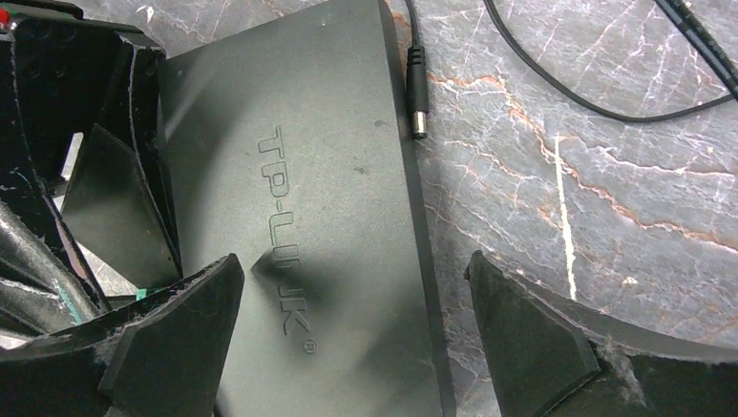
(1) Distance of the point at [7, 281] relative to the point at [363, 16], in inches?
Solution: 5.9 inches
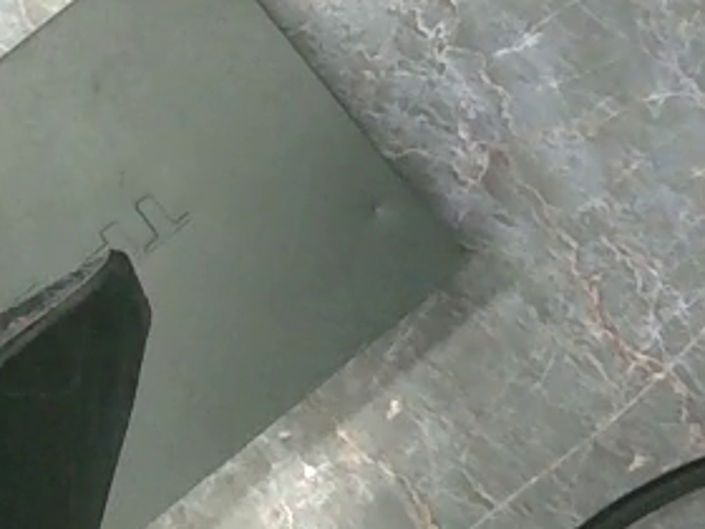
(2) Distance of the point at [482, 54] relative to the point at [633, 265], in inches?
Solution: 2.4 inches
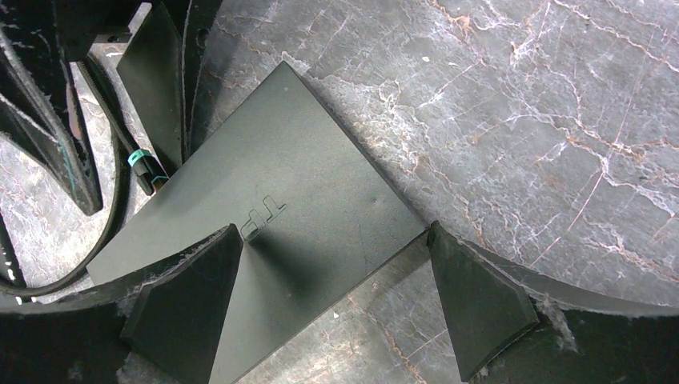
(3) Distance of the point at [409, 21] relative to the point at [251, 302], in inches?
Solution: 6.0 inches
